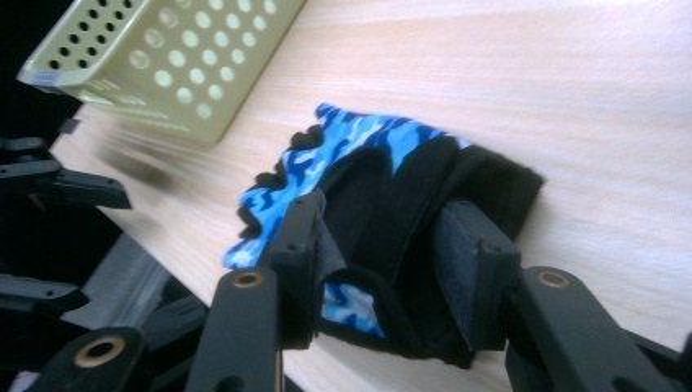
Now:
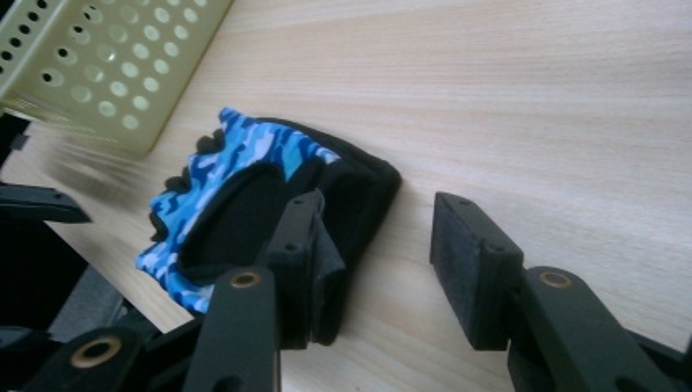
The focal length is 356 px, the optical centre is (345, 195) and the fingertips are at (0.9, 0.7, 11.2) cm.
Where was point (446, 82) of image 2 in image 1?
[586, 88]
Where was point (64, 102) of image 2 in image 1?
[147, 85]
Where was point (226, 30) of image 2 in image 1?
[302, 23]
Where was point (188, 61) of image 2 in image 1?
[263, 52]
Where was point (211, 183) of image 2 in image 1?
[310, 180]
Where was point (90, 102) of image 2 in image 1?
[170, 87]
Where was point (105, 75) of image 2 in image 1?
[186, 61]
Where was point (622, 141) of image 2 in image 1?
out of view
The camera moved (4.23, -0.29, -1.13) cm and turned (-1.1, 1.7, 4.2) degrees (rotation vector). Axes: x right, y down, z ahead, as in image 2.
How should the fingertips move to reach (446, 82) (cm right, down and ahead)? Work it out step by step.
Match in image 1: (586, 88)
Lens distortion: small
Corrected for the turn = (586, 88) rotated by (1.1, -1.7, -4.2) degrees = (564, 66)
Shift in x = 564 - 446 = 118 px
Pixels from centre = 564 - 345 = 219 px
Depth = (focal length * move right - pixels from centre * move ahead) / shift = (356 * 4.23 - 219 * (-1.13)) / 118 = (1505.88 - (-247.47)) / 118 = 1753.35 / 118 = 14.9 cm
Right of the camera = (x - centre x) * depth / focal length = (446 - 345) * 14.9 / 356 = 4.2 cm
Down from the camera = (y - centre y) * depth / focal length = (82 - 195) * 14.9 / 356 = -4.7 cm
From the fingertips = (right, down, depth) - fingertips = (4.2, -4.7, 14.9) - (0.9, 0.7, 11.2) = (3.3, -5.4, 3.7) cm
Is that point where the fingertips would close? no
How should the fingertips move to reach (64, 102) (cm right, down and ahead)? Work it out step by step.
Match in image 1: (147, 85)
Lens distortion: small
Corrected for the turn = (147, 85) rotated by (1.1, -1.7, -4.2) degrees = (124, 91)
Shift in x = 124 - 64 = 60 px
Pixels from centre = 124 - 345 = -221 px
Depth = (focal length * move right - pixels from centre * move ahead) / shift = (356 * 4.23 - (-221) * (-1.13)) / 60 = (1505.88 - 249.73) / 60 = 1256.15 / 60 = 20.9 cm
Right of the camera ≈ -16.7 cm
Down from the camera ≈ -5.6 cm
From the fingertips = (right, down, depth) - fingertips = (-16.7, -5.6, 20.9) - (0.9, 0.7, 11.2) = (-17.6, -6.3, 9.7) cm
Is that point where the fingertips would close? no
